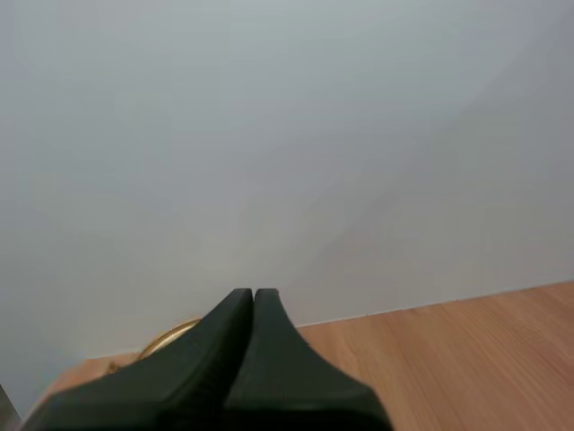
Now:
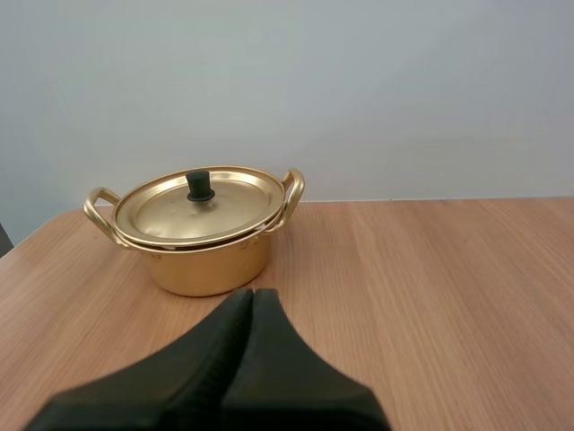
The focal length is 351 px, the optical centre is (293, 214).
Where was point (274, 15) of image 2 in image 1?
[246, 188]
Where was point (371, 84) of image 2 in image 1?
[333, 227]
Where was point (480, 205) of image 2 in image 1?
[444, 309]
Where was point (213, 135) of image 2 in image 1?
[204, 282]
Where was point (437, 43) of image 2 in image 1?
[380, 191]
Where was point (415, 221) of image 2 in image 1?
[390, 336]
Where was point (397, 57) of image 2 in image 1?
[350, 204]
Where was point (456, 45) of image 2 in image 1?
[395, 190]
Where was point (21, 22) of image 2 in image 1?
[39, 218]
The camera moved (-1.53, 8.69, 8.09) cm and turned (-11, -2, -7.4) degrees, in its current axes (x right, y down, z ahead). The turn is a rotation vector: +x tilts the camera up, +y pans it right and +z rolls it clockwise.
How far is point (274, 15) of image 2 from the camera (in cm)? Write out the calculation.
In image 1: (246, 188)
Lens distortion: small
With the camera's turn undone = (246, 188) rotated by (11, 2, 7.4) degrees = (265, 113)
Shift in y = 113 - 15 = 98 px
Pixels from centre = 113 - 214 = -101 px
Depth = (focal length * move down - pixels from centre * move ahead) / shift = (351 * 8.69 - (-101) * 8.09) / 98 = (3050.19 - (-817.09)) / 98 = 3867.28 / 98 = 39.5 cm
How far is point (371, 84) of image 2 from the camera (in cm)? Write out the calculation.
In image 1: (333, 227)
Lens distortion: small
With the camera's turn undone = (333, 227) rotated by (11, 2, 7.4) degrees = (348, 165)
Shift in y = 165 - 84 = 81 px
Pixels from centre = 165 - 214 = -49 px
Depth = (focal length * move down - pixels from centre * move ahead) / shift = (351 * 8.69 - (-49) * 8.09) / 81 = (3050.19 - (-396.41)) / 81 = 3446.6 / 81 = 42.6 cm
